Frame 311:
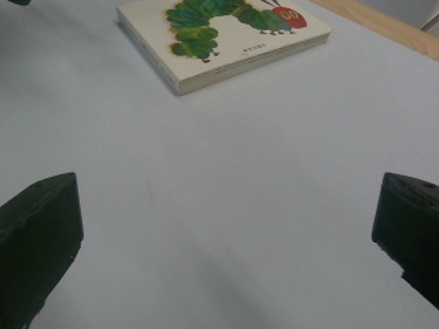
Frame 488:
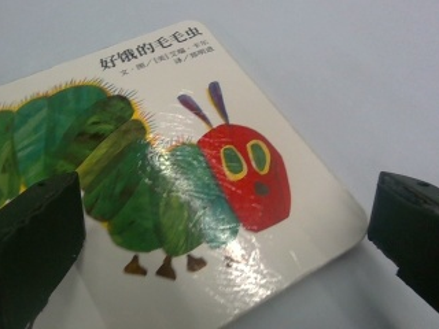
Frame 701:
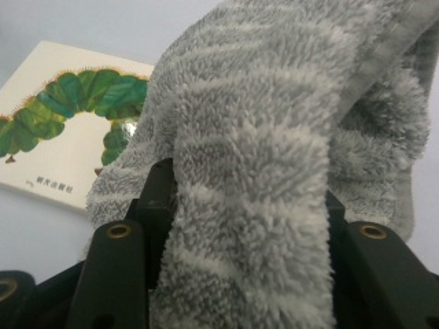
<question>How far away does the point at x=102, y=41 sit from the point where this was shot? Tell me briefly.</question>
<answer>The camera is 270 millimeters from the point at x=102, y=41.</answer>
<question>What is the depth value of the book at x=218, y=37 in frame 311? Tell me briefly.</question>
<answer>Approximately 270 millimeters.</answer>
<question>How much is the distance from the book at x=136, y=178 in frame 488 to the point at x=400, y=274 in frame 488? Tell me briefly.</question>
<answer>Estimated: 78 millimeters.</answer>
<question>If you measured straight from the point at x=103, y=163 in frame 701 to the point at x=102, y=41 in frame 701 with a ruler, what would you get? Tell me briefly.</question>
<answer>The distance is about 140 millimeters.</answer>
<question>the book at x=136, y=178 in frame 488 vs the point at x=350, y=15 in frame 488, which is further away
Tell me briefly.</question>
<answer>The point at x=350, y=15 in frame 488 sits farther back.</answer>
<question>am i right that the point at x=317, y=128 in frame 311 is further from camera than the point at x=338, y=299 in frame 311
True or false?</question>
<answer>True.</answer>
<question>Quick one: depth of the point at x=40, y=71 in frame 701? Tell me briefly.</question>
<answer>229 millimeters.</answer>
